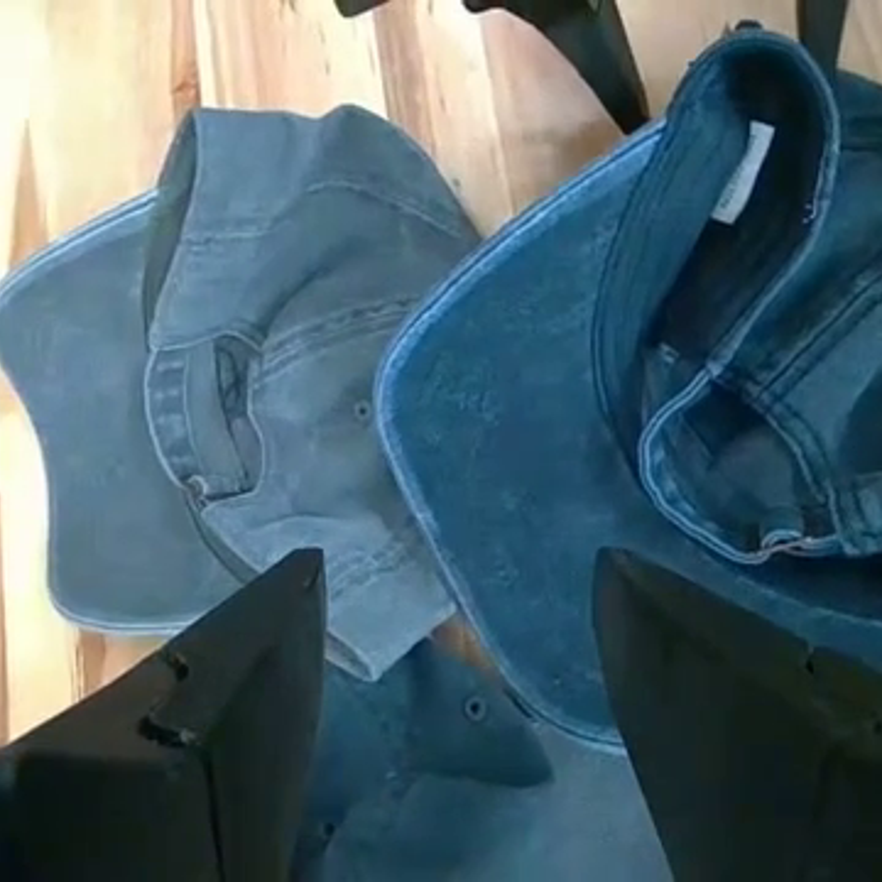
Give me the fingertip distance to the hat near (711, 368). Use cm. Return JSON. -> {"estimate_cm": 15.5}
